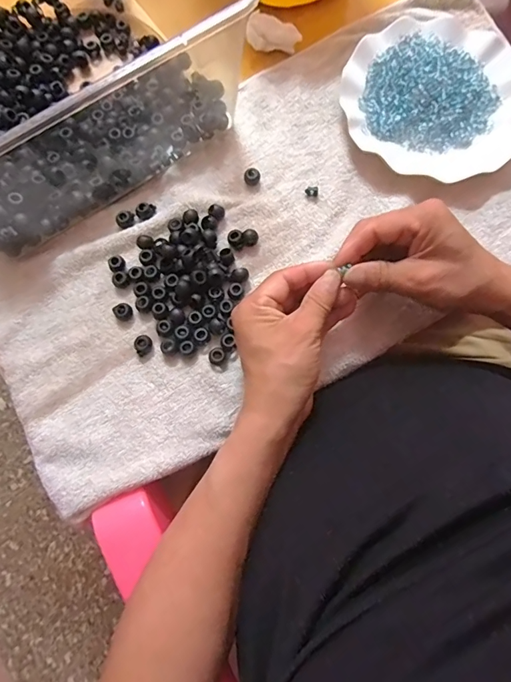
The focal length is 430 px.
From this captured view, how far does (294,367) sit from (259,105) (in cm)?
29.7

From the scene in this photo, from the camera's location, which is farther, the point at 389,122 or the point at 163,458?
the point at 389,122

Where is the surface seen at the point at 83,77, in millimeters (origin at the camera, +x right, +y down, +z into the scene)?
(-184, -282, 463)

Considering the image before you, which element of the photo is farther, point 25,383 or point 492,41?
point 492,41

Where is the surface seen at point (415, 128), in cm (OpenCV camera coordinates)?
(15.7, -20.9, 42.5)

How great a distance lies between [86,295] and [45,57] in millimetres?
265

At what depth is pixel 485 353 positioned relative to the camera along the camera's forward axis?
424 mm

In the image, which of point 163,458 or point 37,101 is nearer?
point 163,458

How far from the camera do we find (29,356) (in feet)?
1.260

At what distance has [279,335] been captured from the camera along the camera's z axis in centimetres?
31.2

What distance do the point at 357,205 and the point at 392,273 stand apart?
121mm

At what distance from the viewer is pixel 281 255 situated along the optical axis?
40.7 cm

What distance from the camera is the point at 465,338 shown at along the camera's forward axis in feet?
1.381

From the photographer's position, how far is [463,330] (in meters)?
0.422

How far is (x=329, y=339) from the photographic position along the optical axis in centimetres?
38.3

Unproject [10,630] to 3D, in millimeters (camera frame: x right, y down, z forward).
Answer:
(-436, 516, 769)

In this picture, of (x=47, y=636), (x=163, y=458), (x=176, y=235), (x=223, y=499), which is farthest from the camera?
(x=47, y=636)

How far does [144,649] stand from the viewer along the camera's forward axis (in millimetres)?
272

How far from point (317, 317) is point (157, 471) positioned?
0.598 ft

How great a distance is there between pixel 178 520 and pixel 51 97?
0.420 metres

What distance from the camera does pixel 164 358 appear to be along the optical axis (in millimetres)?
383

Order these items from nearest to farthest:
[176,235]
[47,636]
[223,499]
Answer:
[223,499]
[176,235]
[47,636]

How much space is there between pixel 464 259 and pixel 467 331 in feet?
0.462
